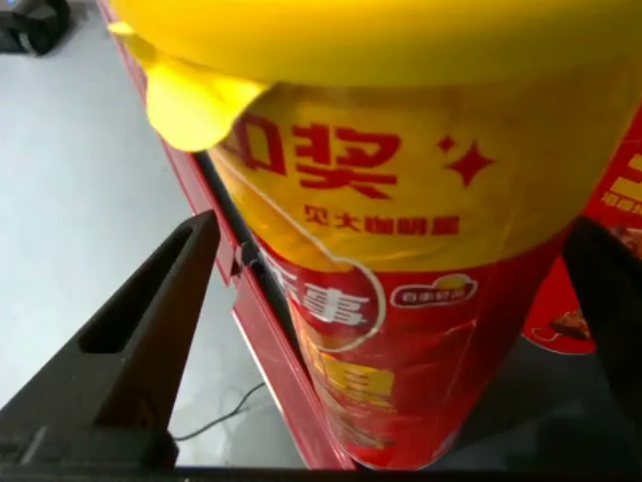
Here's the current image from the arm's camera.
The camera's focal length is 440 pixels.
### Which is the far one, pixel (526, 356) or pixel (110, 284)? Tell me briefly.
Farther: pixel (110, 284)

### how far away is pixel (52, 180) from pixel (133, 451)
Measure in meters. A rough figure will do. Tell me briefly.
Around 2.04 meters, point to point.

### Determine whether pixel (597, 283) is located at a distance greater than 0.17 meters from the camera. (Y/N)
N

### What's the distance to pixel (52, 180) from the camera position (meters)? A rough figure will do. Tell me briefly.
1.81 meters or so.

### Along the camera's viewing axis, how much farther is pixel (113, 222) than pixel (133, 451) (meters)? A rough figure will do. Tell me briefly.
1.56 meters.

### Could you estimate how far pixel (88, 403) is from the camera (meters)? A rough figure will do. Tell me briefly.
0.07 meters from the camera.

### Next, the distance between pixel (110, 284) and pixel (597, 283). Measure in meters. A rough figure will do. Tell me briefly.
Just about 1.56 meters.

